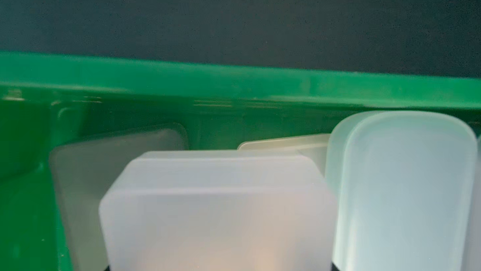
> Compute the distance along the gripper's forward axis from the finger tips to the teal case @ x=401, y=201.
2.1 cm.
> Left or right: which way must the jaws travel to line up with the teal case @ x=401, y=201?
Right.
